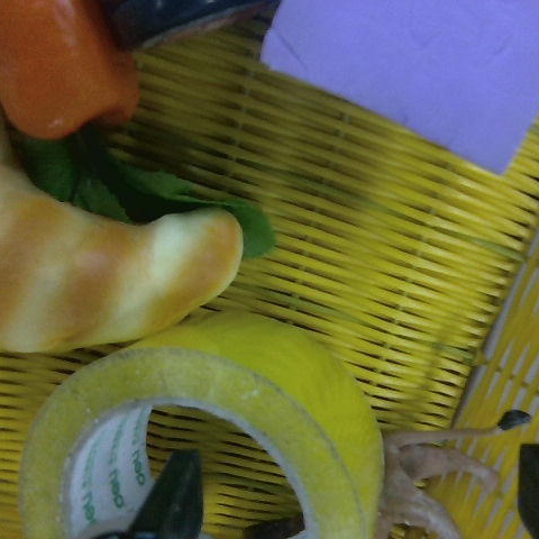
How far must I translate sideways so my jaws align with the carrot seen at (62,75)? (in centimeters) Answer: 8.0 to the left
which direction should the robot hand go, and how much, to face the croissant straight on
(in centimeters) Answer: 8.7 to the left, then 5.7 up
